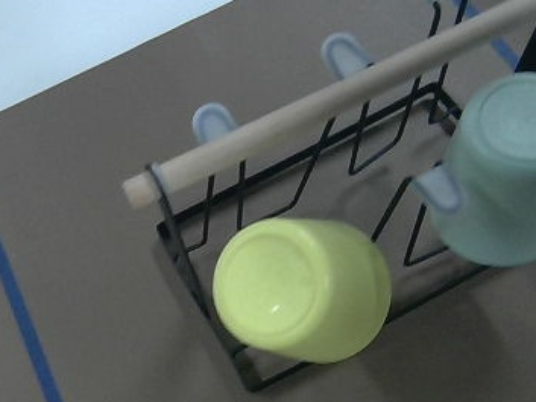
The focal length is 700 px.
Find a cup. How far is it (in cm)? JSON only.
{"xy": [301, 287], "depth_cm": 31.2}
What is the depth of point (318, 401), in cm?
44.9
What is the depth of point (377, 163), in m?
0.510
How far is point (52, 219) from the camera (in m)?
0.522
